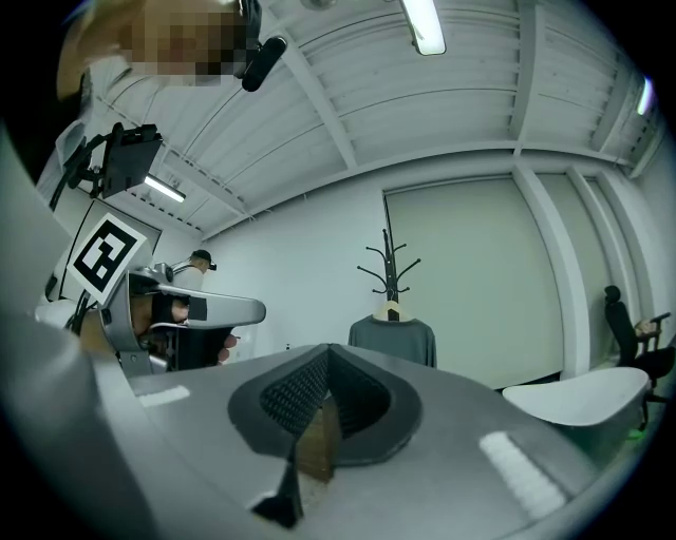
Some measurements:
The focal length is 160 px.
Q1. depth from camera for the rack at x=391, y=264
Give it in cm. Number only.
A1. 100

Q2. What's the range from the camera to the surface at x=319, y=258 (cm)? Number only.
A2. 169

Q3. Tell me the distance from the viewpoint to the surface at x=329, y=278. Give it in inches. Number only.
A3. 61

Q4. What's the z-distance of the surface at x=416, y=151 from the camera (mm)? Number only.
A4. 1345

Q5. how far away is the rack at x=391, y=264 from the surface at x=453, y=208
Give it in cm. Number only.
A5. 109

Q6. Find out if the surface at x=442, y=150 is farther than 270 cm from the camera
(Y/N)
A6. N

